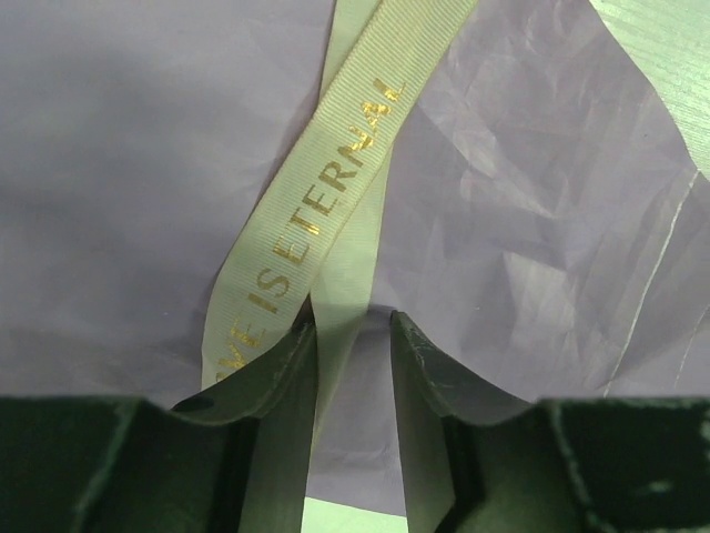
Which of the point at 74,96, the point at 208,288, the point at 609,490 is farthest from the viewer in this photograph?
the point at 208,288

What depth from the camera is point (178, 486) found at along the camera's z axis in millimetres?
43

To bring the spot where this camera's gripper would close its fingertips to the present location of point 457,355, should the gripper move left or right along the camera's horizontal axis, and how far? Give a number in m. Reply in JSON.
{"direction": "right", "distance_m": 0.039}

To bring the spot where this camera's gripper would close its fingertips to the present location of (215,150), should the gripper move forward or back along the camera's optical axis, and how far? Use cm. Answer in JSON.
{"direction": "back", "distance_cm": 2.7}

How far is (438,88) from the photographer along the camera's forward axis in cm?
12.6

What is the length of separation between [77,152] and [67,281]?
42 mm

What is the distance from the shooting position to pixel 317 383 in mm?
145

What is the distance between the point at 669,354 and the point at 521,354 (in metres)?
0.057

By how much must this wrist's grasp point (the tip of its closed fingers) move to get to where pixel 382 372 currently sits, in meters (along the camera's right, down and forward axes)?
(0.011, 0.022, 0.006)

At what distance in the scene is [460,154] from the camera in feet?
0.442

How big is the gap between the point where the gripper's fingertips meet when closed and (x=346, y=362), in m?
0.018

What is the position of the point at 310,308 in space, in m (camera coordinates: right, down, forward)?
(-0.015, 0.015, 0.141)

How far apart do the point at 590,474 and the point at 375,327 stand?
12.0 cm

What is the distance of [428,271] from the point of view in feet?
0.478

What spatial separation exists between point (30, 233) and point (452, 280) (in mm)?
133

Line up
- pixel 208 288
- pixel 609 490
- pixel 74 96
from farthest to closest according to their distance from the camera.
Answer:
pixel 208 288 → pixel 74 96 → pixel 609 490

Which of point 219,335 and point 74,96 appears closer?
point 74,96

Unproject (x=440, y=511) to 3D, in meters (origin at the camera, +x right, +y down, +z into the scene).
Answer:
(0.013, 0.040, 0.068)

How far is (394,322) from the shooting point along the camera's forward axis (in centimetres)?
13.4

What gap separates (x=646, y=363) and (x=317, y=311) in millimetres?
128

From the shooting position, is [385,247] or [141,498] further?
[385,247]

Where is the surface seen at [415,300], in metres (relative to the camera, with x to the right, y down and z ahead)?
(0.020, 0.013, 0.148)

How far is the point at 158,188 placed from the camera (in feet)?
0.410

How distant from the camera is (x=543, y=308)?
156mm

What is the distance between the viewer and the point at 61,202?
125 millimetres

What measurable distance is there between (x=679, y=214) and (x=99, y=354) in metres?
0.202

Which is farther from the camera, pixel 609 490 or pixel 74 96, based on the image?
pixel 74 96
